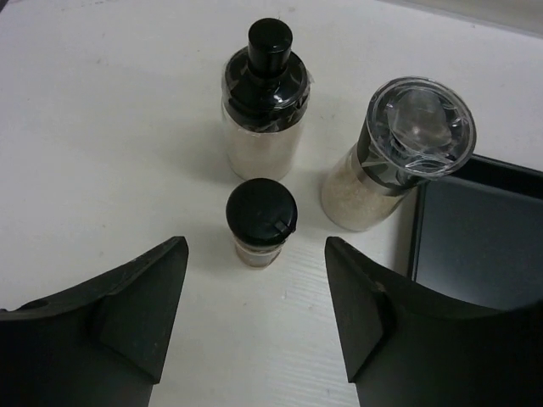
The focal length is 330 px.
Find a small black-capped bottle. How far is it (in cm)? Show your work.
Position in the image: (260, 207)
Endpoints: (232, 231), (297, 211)
Span in the image = √((297 − 232)² + (231 − 211)²) = 68 px
Real span ≈ 3.9 cm
Depth = focal length × real span ÷ span in the image = 330 × 3.9 ÷ 68 = 18.9 cm
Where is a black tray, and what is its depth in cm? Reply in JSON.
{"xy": [478, 239], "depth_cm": 30.2}
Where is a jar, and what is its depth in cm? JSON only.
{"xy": [417, 137], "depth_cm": 17.7}
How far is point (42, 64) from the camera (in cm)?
33.7
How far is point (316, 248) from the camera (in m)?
0.292
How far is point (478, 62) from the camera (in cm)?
36.7
